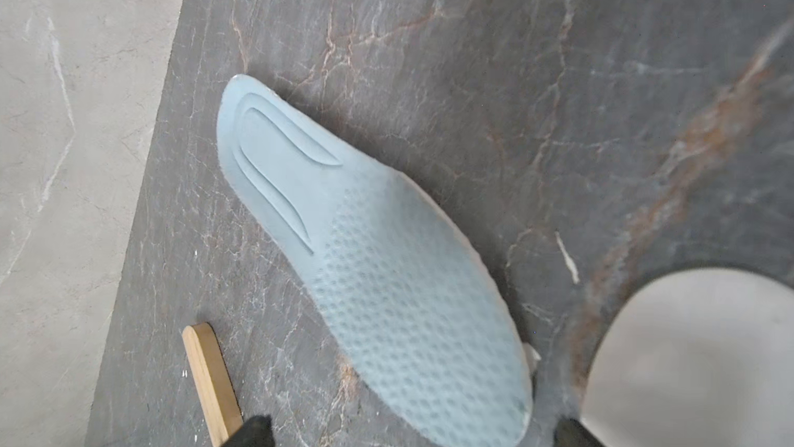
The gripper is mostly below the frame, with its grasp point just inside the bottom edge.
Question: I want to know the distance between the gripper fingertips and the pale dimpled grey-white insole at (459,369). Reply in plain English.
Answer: The separation between the fingertips and the pale dimpled grey-white insole measures 3.7 cm.

